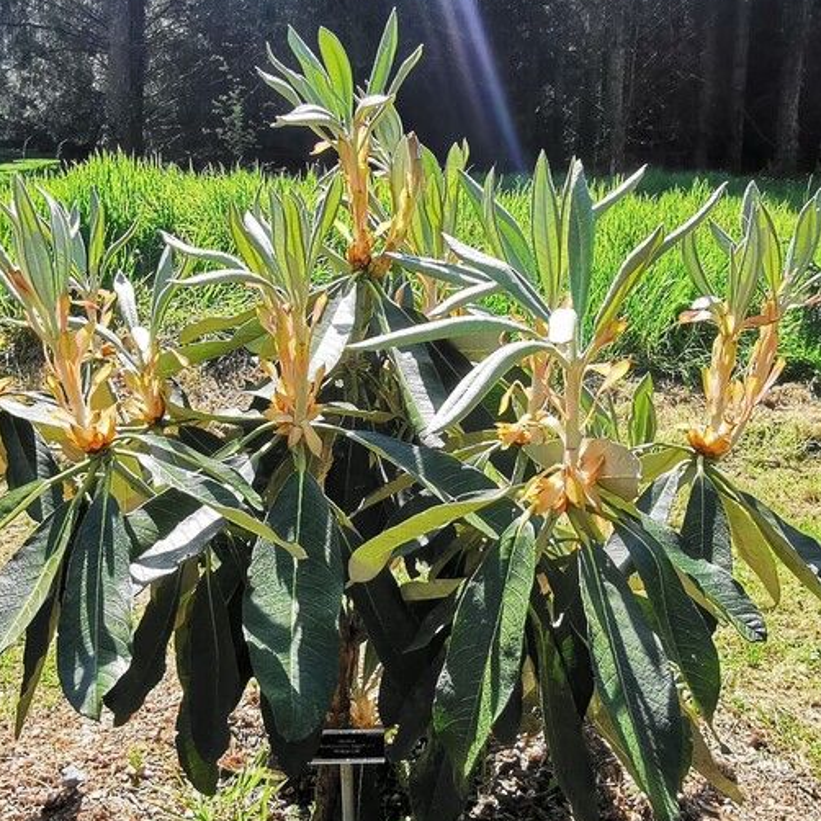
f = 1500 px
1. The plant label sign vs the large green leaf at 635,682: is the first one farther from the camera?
yes
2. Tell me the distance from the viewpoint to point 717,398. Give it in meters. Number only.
1.80
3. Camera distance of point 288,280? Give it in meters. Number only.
1.62
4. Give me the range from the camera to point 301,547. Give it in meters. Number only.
1.62
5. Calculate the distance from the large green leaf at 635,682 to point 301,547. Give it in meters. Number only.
0.38
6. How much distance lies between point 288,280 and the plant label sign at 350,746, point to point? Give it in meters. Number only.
0.66
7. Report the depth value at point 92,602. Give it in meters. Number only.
1.59
